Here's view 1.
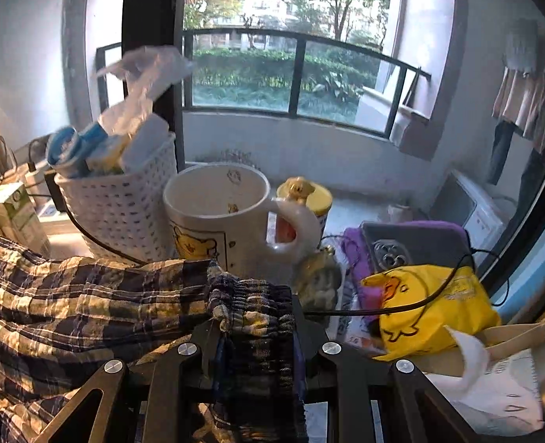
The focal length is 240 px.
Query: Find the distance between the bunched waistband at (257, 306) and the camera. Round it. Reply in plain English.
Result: The bunched waistband at (257, 306) is at a depth of 10 cm.
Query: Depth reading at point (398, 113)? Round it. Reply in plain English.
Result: The camera sees point (398, 113) at a depth of 151 cm.
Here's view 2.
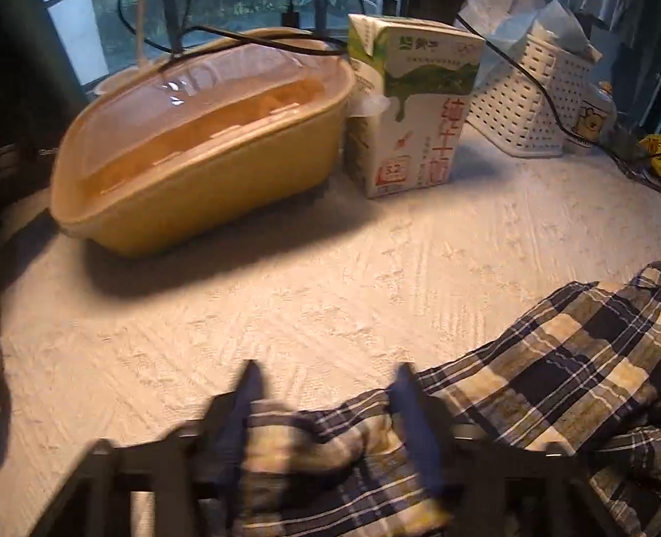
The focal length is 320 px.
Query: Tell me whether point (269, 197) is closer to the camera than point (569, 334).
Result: no
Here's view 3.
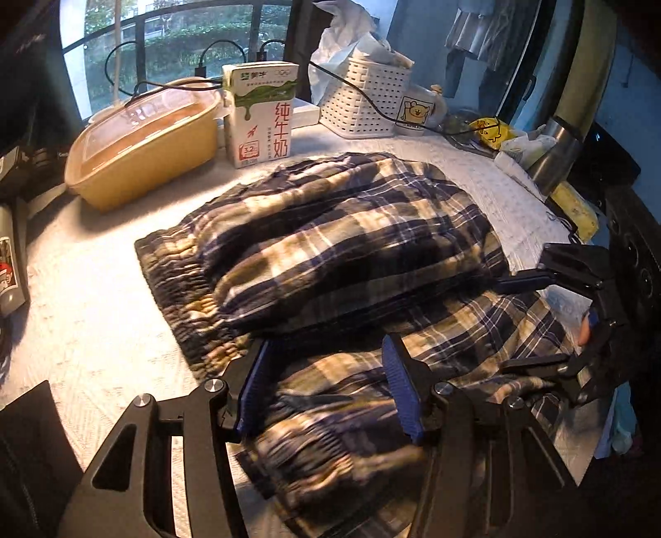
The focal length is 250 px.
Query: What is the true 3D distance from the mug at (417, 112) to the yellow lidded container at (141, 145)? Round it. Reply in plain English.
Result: From the mug at (417, 112) to the yellow lidded container at (141, 145) it is 37 cm.
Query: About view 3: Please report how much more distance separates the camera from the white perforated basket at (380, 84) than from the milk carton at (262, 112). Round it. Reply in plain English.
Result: Relative to the milk carton at (262, 112), the white perforated basket at (380, 84) is further back by 5 cm.
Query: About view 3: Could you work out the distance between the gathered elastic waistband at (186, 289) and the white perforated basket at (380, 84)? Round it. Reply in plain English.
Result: In the real scene, the gathered elastic waistband at (186, 289) and the white perforated basket at (380, 84) are separated by 31 cm, point to point.
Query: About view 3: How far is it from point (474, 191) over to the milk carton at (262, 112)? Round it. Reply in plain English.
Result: The milk carton at (262, 112) lies at a distance from point (474, 191) of about 27 cm.
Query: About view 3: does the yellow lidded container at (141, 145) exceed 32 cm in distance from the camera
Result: no
